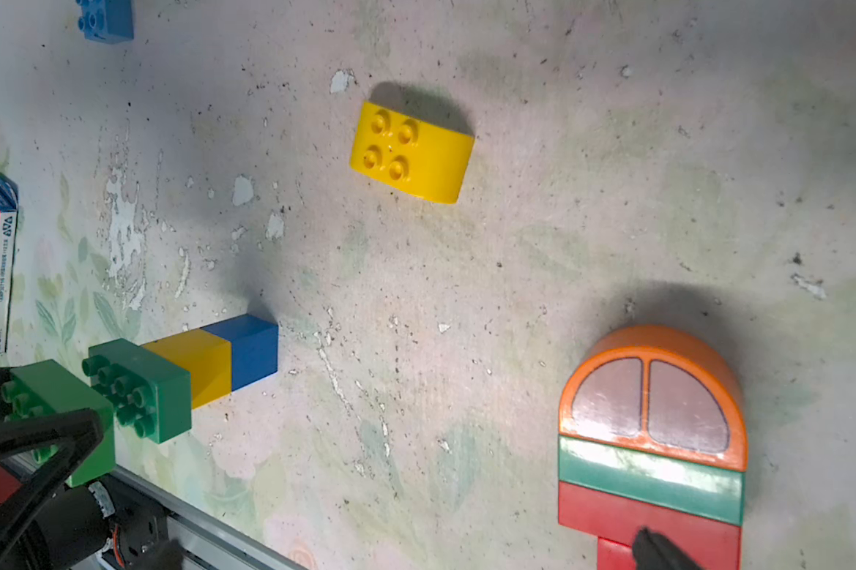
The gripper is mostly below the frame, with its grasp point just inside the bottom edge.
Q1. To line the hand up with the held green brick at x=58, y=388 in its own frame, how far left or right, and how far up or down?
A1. Go 0.155 m to the left and 0.056 m down.

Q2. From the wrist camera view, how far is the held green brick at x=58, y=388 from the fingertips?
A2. My estimate: 0.203 m.

